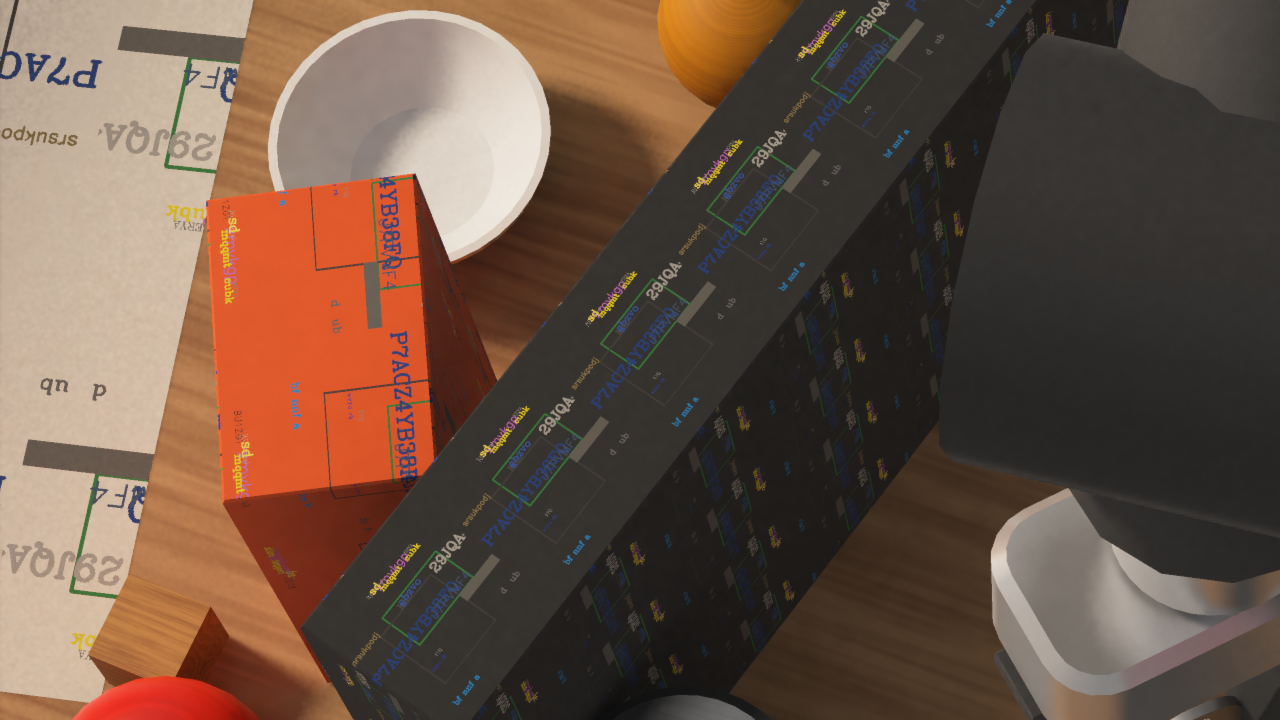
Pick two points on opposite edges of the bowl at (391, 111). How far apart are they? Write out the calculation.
Actual size ≈ 9.3 cm
Opposite edges: (295, 72), (541, 174)
Size in the image = √((541 - 295)² + (174 - 72)²) = 266 px
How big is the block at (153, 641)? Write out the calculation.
Actual size ≈ 3.9 cm
Opposite edges: (106, 618), (211, 670)
Size in the image = √((211 - 106)² + (670 - 618)²) = 117 px
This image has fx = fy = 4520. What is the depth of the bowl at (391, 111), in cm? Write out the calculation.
Distance = focal length × actual size / size in the image = 4520 × 9.3 / 266 = 158.0 cm
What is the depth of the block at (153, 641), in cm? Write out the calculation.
Distance = focal length × actual size / size in the image = 4520 × 3.9 / 117 = 150.7 cm
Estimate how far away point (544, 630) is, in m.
1.249
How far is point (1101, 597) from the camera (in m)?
1.104
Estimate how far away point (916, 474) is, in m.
1.459
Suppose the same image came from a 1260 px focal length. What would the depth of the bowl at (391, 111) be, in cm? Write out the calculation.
Distance = focal length × actual size / size in the image = 1260 × 9.3 / 266 = 44.1 cm
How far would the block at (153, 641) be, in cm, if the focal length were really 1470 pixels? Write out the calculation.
Distance = focal length × actual size / size in the image = 1470 × 3.9 / 117 = 49.0 cm
